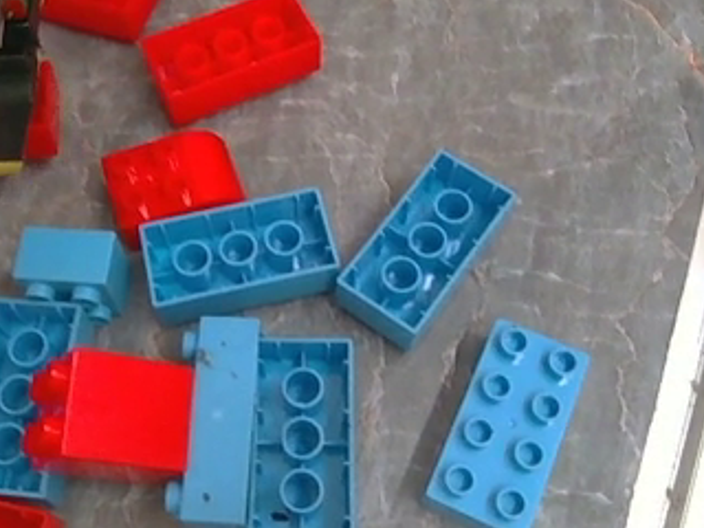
Operator: To push the red brick seen at (111, 405) closer to the loose blue brick seen at (509, 427), which way in the camera image should the gripper shove it, right or left?
Robot: Right.
Operator: Where, right or left, would the loose blue brick seen at (509, 427) be in a left-right mirrored copy of the picture?
Robot: Left.
Operator: If this photo were printed as a transparency, would the red brick seen at (111, 405) appear on the left or right when viewed face-down?
Robot: Right.
